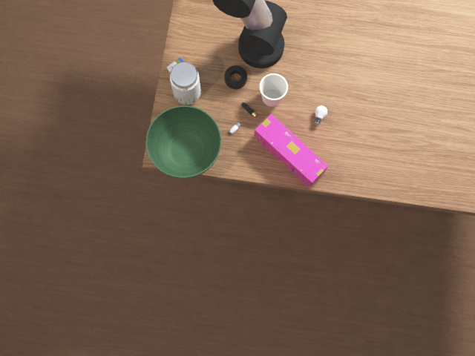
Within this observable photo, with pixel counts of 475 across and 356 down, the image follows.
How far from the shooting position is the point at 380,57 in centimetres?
168.5

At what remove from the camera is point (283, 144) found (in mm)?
1554

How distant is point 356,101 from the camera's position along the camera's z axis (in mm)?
1652

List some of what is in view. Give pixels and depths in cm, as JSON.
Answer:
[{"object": "cup", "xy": [273, 89], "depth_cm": 165.2}, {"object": "bulb", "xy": [320, 114], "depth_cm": 161.1}]

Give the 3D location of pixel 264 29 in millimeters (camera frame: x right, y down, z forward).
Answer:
(69, -379, 1523)

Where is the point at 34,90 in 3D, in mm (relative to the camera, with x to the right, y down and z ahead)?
(-786, -338, 2316)

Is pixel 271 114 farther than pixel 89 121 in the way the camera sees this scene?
No

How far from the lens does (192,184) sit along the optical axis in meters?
2.234

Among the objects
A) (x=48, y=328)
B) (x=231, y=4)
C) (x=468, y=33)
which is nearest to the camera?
(x=231, y=4)

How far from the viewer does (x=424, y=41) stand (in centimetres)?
170.0

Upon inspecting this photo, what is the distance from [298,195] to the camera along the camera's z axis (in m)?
2.229

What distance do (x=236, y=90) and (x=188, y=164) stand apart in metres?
0.248

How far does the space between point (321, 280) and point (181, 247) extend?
0.521m

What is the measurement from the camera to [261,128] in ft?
5.131

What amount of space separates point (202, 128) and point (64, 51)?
1.029 meters

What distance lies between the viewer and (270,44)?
1531mm

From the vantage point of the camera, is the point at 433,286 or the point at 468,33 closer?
the point at 468,33

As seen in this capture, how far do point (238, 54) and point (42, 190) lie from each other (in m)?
0.987
